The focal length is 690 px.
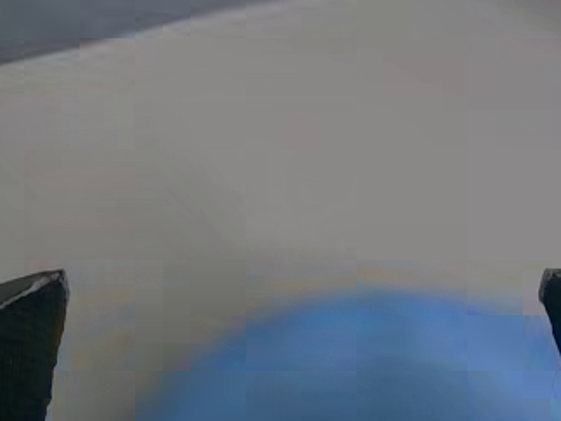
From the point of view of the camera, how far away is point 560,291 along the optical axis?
0.098 metres

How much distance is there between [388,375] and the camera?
0.666 feet

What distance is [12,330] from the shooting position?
0.080 metres

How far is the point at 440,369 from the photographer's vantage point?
0.680ft

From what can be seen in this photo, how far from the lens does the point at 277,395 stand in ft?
0.617

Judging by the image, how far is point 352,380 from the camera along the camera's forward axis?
19.9 cm

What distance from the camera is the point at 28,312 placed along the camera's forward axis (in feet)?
0.281

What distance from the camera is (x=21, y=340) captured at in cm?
8.3

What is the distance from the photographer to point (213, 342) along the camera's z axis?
0.204 metres
